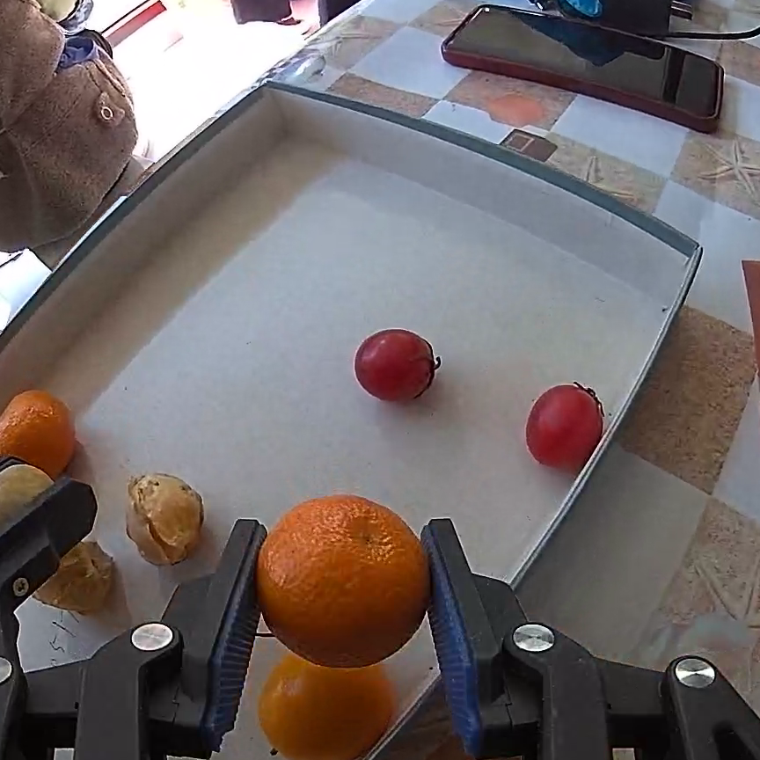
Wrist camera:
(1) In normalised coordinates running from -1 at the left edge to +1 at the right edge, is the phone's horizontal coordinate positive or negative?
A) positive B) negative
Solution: A)
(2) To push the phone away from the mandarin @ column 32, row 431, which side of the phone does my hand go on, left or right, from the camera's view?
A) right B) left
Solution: B)
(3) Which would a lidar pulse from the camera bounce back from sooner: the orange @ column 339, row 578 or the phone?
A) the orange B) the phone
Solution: A)
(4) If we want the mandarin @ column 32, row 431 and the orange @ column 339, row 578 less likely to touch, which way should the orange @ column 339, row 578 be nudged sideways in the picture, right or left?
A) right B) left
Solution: A)
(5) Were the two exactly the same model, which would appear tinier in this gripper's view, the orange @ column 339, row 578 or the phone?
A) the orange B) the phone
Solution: B)
